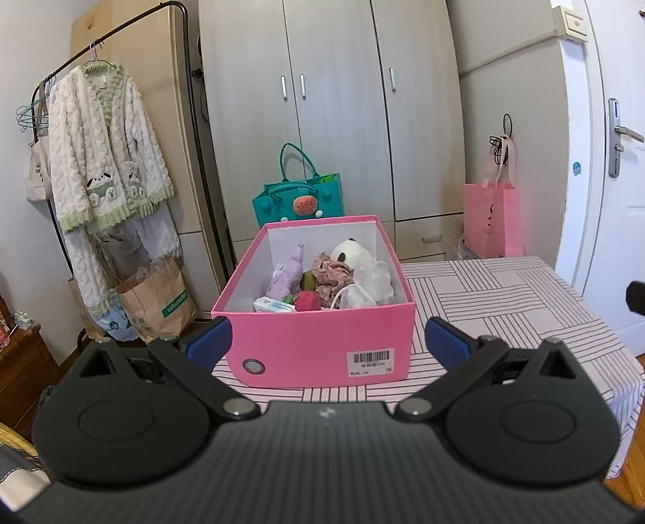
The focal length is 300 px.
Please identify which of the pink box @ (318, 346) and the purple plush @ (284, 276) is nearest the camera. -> the pink box
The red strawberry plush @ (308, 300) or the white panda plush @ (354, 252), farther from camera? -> the white panda plush
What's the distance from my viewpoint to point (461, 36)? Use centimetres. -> 97.0 centimetres
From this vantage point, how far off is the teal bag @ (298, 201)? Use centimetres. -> 98.9 centimetres
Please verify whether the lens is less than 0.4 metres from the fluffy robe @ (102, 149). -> nope
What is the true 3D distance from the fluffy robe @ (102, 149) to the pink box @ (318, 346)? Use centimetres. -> 107.1 centimetres
